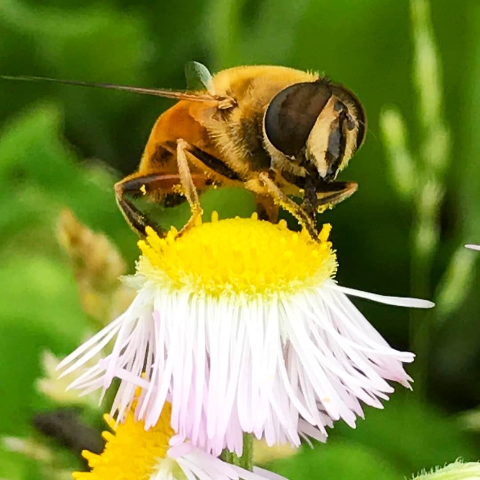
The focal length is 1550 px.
range to the spot at pixel 290,244 - 64mm
distance from camera to the white petal at 385,298 - 63mm
measured depth of the white daisy flower at 244,339 - 62mm
